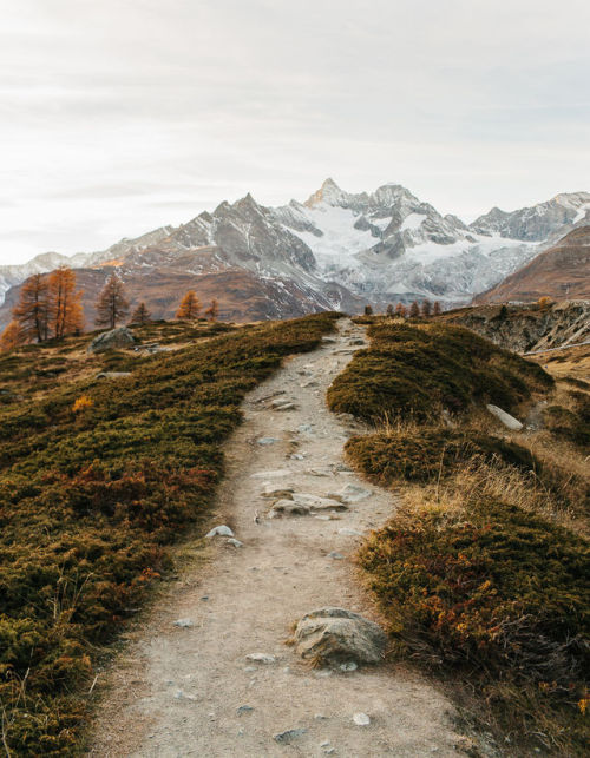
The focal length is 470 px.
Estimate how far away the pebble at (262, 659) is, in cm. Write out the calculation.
Edge pixels: (246, 656), (275, 660)
Real span ≈ 35.1 cm
Apparent span = √((275 − 246)² + (660 − 656)²) = 29 px
Depth = focal length × real span / apparent span = 470 × 35.1 / 29 = 568.9 cm
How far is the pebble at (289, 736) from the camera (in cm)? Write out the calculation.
Edge pixels: (274, 741), (305, 729)
Real span ≈ 30.4 cm
Apparent span = √((305 − 274)² + (741 − 729)²) = 33 px
Depth = focal length × real span / apparent span = 470 × 30.4 / 33 = 433.0 cm
